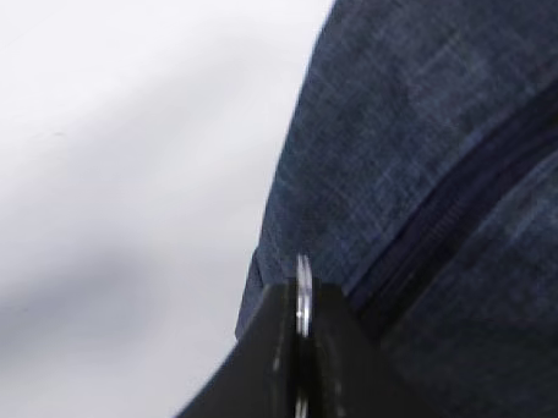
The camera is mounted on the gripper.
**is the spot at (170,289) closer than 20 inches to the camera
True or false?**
true

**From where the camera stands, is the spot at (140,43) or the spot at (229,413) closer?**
the spot at (229,413)

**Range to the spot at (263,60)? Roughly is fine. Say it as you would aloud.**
eighteen inches

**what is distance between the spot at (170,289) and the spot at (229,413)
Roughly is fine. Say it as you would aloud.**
nine inches

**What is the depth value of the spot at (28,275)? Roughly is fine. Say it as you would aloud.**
twelve inches

